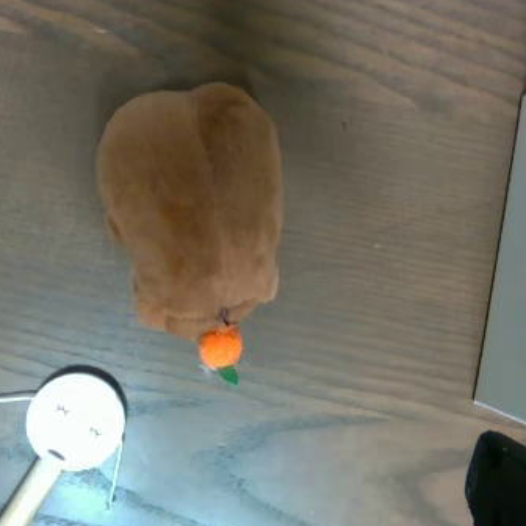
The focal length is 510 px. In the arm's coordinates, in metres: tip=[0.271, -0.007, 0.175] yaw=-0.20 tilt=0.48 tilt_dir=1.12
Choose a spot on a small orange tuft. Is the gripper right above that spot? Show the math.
Small orange tuft: pixel (223, 340)
Where the gripper would land: (171, 344)
Error right in the image ≈ 0.022 m
Error up in the image ≈ 0.008 m
Image right, in the arm's axes = (cos(yaw), sin(yaw)) = (cos(-0.20), sin(-0.20)) = (0.980, -0.199)
Image up, in the arm's axes = (-sin(yaw), cos(yaw)) = (0.199, 0.980)
Move = error right × image right + error up × image up = 0.022 × (0.980, -0.199) + 0.008 × (0.199, 0.980) = (0.023, 0.003) m
New position = tip + move = (0.271, -0.007) + (0.023, 0.003) = (0.294, -0.004) m
Length of the move = √(0.023² + 0.003²) = 0.023 m
Lined up (within 0.02 m)? 0.023 ≥ 0.02, so no
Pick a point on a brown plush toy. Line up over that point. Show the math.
Brown plush toy: pixel (188, 158)
Where the gripper would land: (171, 344)
Error right in the image ≈ 0.002 m
Error up in the image ≈ 0.082 m
Image right, in the arm's axes = (cos(yaw), sin(yaw)) = (cos(-0.20), sin(-0.20)) = (0.980, -0.199)
Image up, in the arm's axes = (-sin(yaw), cos(yaw)) = (0.199, 0.980)
Move = error right × image right + error up × image up = 0.002 × (0.980, -0.199) + 0.082 × (0.199, 0.980) = (0.018, 0.080) m
New position = tip + move = (0.271, -0.007) + (0.018, 0.080) = (0.289, 0.073) m
Length of the move = √(0.018² + 0.080²) = 0.082 m
Lined up already (within 0.02 m)? 0.082 ≥ 0.02, so no
